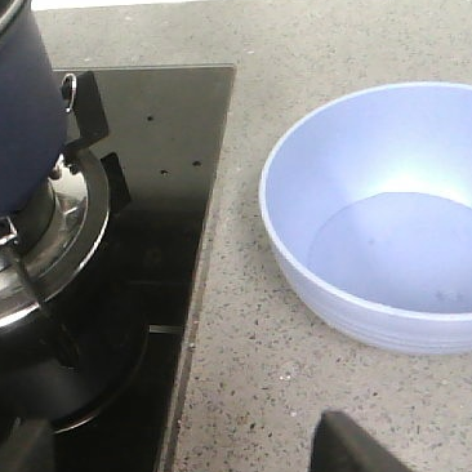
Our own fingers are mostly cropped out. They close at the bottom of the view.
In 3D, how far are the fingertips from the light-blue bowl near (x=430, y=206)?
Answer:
0.28 meters
